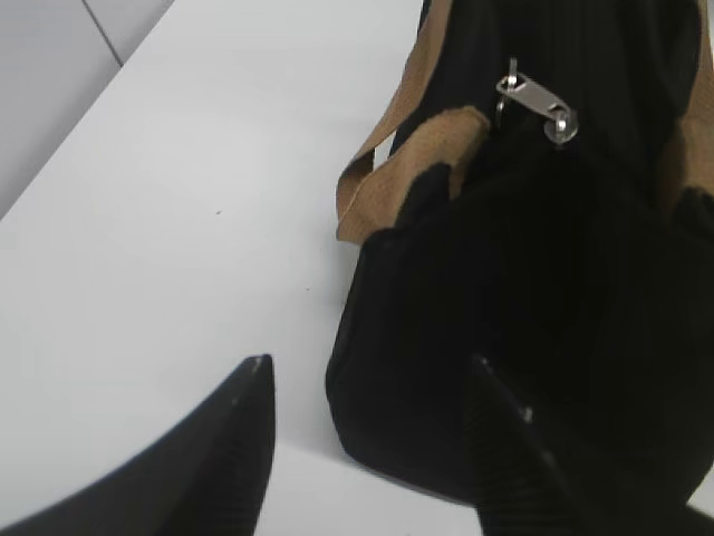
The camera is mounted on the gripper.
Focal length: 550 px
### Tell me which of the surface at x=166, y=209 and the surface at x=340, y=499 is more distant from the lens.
I think the surface at x=166, y=209.

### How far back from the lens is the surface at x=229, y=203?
Looks like 355 millimetres.

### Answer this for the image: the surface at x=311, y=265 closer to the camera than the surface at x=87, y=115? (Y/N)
Y

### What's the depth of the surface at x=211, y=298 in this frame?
The surface at x=211, y=298 sits about 312 millimetres away.

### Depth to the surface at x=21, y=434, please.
Around 281 millimetres.

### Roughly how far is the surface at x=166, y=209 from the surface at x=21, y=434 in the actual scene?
roughly 151 millimetres

